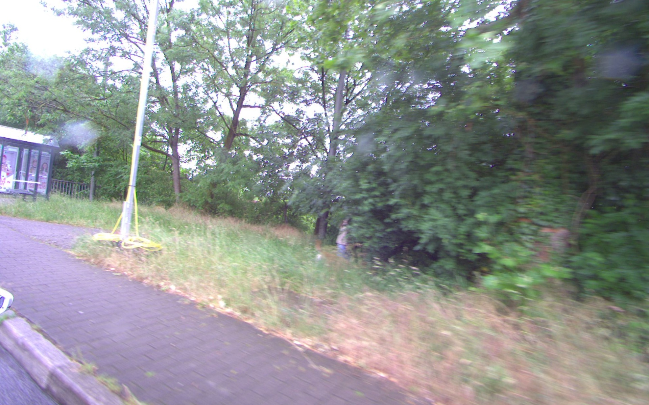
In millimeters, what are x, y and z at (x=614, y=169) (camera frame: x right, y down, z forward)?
(2860, -398, 3308)

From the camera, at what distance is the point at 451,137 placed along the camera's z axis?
3.89 meters

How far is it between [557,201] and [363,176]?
97.9 inches

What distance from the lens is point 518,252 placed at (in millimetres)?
3676

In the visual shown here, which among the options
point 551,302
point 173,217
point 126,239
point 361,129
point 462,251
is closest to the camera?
point 551,302

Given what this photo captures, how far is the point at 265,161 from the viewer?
16.0 m

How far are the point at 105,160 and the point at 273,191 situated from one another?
10.7m

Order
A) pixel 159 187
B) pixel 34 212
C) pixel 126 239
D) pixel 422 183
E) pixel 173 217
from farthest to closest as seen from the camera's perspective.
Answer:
pixel 159 187, pixel 173 217, pixel 34 212, pixel 126 239, pixel 422 183

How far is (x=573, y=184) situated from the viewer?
3812 millimetres

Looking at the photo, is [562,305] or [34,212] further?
[34,212]

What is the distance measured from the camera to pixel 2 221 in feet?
29.4

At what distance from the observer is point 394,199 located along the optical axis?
5188 millimetres

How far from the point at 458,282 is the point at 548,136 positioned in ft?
6.27

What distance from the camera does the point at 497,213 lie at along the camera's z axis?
4.02 m

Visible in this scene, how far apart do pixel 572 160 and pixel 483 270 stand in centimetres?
157

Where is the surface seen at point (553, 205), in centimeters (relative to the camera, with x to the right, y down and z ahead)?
(262, -7, 383)

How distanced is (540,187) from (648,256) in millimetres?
1139

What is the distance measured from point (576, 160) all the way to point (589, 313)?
161 centimetres

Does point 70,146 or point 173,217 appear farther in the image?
point 70,146

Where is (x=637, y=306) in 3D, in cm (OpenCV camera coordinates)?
(299, 88, 321)

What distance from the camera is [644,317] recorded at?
3161 mm

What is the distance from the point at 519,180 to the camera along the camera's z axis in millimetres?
4053

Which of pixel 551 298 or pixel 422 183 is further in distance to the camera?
pixel 422 183
